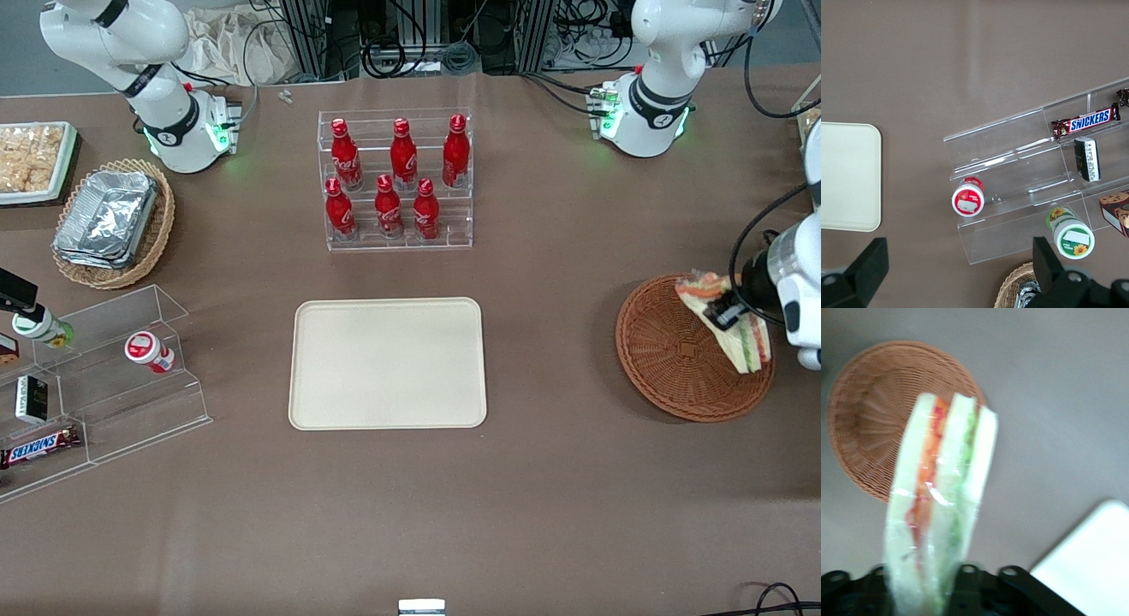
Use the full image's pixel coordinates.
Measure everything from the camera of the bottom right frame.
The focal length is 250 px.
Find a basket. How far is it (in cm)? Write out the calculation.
Pixel: (877, 416)
Edges: (839, 460), (946, 353)
Span in pixels = √((946 − 839)² + (460 − 353)²) = 151 px
Physical span ≈ 27.5 cm
Distance = focal length × physical span ÷ span in pixels = 250 × 27.5 ÷ 151 = 45.5 cm
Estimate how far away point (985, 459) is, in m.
0.154
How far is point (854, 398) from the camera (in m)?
0.463
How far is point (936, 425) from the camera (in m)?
0.153
